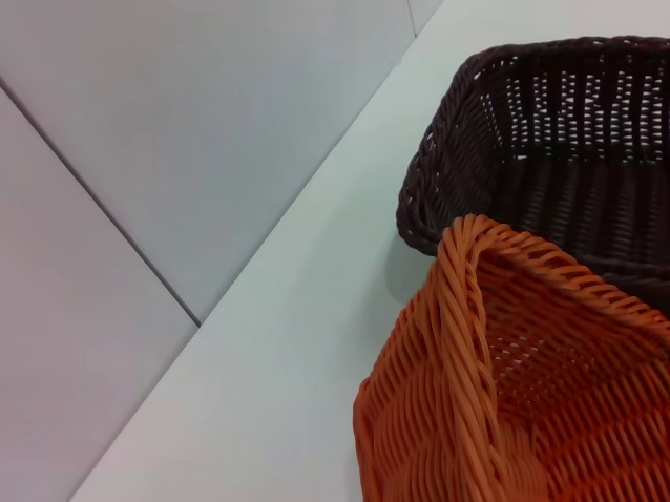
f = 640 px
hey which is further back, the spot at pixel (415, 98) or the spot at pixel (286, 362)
spot at pixel (415, 98)

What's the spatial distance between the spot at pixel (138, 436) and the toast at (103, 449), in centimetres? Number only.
toast not visible

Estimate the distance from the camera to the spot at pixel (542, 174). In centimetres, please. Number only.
53.9

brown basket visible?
yes

